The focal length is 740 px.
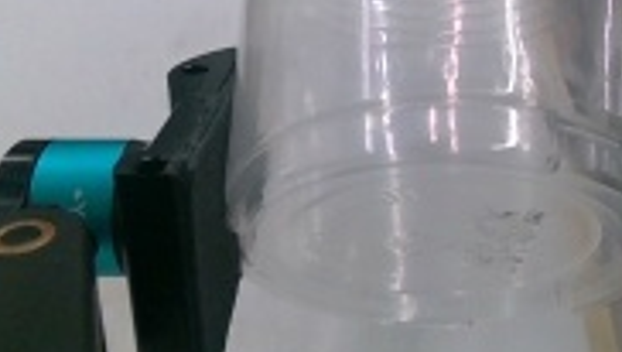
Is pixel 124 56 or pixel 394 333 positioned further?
pixel 124 56

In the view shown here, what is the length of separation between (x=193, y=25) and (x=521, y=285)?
39.0 centimetres

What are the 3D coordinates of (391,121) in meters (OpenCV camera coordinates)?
(0.009, -0.006, 0.080)

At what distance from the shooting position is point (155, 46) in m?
0.436

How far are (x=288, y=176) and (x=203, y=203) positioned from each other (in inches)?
0.42

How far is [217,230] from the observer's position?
0.092 meters

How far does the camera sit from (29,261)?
0.231 ft

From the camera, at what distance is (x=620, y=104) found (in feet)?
0.267

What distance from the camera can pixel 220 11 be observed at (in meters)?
0.477

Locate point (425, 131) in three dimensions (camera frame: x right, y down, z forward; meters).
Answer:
(0.012, -0.005, 0.079)

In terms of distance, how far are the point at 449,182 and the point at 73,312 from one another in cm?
3.9

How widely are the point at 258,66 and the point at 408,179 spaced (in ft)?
0.082

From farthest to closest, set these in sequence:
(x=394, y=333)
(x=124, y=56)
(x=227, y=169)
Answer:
(x=124, y=56) > (x=394, y=333) > (x=227, y=169)

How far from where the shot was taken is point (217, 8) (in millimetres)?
479

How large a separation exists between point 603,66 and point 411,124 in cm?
2.4

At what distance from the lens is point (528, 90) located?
0.079 metres

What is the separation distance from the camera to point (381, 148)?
0.259 feet

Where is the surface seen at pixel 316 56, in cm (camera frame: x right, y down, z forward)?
(0.1, -1.4, 8.5)

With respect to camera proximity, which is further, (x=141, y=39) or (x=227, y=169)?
(x=141, y=39)

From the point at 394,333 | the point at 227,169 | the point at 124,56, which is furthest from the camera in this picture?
the point at 124,56

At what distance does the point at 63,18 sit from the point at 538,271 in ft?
1.369

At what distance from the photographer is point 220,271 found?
9.4 cm
